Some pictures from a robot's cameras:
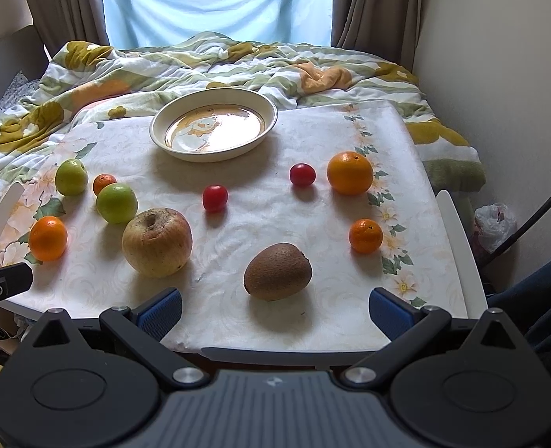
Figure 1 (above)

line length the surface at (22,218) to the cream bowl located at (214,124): 13.9 inches.
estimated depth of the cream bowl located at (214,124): 17.7 inches.
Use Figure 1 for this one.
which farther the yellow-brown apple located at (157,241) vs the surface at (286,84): The surface at (286,84).
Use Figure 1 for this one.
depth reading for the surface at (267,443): 1.5 inches.
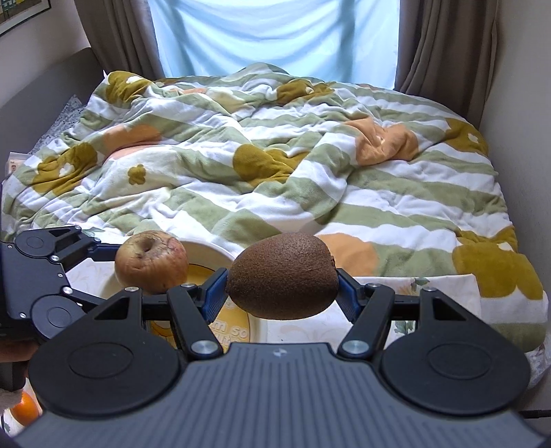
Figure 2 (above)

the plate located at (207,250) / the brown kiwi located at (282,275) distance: 6.6 inches.
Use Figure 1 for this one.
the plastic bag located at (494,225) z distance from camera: 26.0 inches.
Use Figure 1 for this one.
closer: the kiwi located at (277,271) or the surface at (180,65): The kiwi located at (277,271).
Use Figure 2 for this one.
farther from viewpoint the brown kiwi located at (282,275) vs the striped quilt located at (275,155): The striped quilt.
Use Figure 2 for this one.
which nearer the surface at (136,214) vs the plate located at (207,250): The plate located at (207,250).
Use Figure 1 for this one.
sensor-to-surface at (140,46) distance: 53.9 inches.
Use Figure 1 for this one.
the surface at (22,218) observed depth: 13.0 inches.
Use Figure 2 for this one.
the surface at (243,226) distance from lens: 18.3 inches.
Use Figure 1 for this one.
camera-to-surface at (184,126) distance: 17.5 inches.
